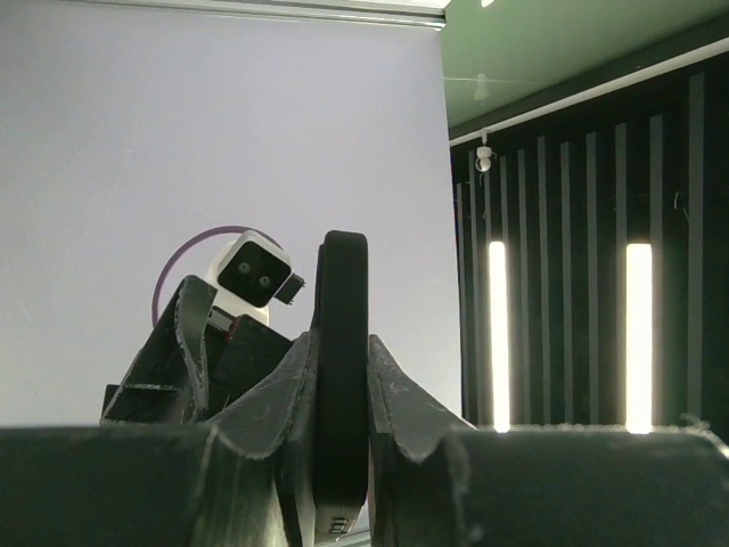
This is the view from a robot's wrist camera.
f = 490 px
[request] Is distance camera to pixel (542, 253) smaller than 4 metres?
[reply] Yes.
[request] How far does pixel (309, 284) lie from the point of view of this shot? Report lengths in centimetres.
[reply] 93.3
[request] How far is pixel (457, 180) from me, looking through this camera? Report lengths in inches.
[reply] 121.8
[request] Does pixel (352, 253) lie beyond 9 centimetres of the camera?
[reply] Yes.
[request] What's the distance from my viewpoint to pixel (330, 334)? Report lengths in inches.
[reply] 4.7
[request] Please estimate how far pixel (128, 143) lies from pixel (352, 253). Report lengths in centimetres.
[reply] 81.8
